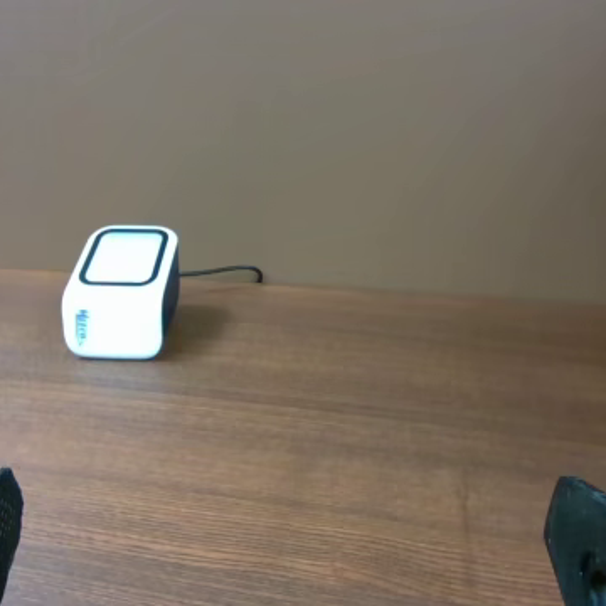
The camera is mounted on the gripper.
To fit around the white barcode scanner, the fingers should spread 10 centimetres.
